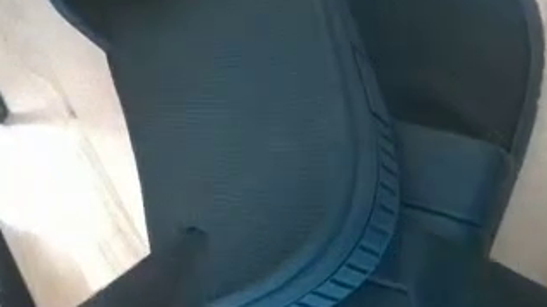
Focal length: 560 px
camera to the point at (484, 45) distance pls
Answer: About 19.0 centimetres
Tell me by how much the point at (118, 162) is farther from the camera than the point at (521, 43).
Answer: About 10.3 centimetres
What's the distance from my viewpoint to the point at (113, 266)?
Answer: About 29.5 centimetres
Between the point at (12, 6) and the point at (502, 95), which is further from where the shot was taken?
Answer: The point at (12, 6)
Estimate how far from the lens the point at (23, 187) is.
Answer: About 32.7 centimetres
If you measured straight from the point at (113, 266) to the point at (23, 187) with a ruler, what would you get?
Answer: About 8.0 centimetres
